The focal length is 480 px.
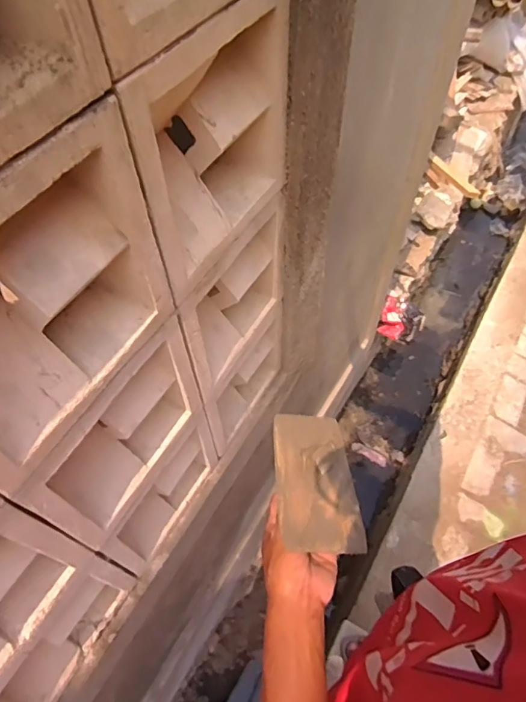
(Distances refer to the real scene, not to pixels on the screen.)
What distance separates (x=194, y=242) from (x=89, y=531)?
0.296 metres

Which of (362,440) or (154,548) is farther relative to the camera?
(362,440)

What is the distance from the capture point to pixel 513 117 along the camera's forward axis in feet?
7.759

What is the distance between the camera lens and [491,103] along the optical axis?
2.224 metres

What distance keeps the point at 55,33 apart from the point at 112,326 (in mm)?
219

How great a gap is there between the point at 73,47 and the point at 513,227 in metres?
2.567

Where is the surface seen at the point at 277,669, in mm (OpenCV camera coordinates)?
(13, 282, 428)

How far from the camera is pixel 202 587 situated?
106.4cm

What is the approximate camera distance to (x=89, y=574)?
0.516m

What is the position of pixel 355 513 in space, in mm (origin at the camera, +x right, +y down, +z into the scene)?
(93, 163, 484)

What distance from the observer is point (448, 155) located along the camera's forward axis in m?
2.112

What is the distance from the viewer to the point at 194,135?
0.408m

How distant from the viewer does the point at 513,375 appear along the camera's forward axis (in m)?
1.703

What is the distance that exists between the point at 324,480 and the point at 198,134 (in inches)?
14.00

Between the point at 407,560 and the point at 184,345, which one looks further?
the point at 407,560

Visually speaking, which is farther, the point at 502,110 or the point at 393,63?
the point at 502,110

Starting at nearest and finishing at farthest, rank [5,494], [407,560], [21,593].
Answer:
1. [5,494]
2. [21,593]
3. [407,560]

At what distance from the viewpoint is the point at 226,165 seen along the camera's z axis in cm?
50.7

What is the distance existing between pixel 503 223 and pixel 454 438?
134.6cm

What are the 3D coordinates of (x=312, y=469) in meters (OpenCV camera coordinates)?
(0.052, 0.126, 0.514)

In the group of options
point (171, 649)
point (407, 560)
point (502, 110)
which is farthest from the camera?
point (502, 110)

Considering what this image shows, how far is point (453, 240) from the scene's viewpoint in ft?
7.720

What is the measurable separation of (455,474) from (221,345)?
121.7 cm
